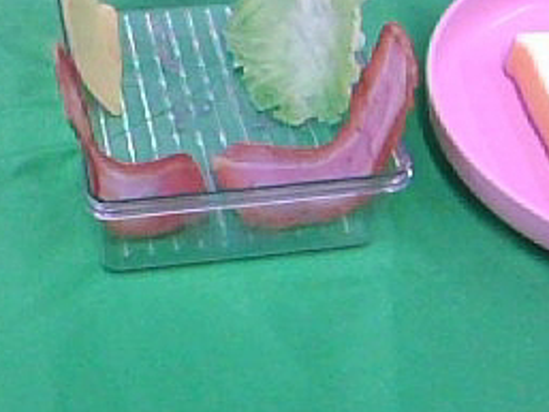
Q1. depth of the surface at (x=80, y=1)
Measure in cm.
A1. roughly 49 cm

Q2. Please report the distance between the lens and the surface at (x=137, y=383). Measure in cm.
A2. roughly 41 cm

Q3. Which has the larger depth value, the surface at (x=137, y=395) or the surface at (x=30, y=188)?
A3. the surface at (x=30, y=188)

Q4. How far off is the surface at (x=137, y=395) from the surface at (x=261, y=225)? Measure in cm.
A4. roughly 9 cm

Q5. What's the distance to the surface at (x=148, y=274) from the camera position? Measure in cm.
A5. roughly 45 cm

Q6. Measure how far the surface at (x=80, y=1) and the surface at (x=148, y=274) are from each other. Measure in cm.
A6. roughly 14 cm

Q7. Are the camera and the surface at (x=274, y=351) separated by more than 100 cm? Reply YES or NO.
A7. NO

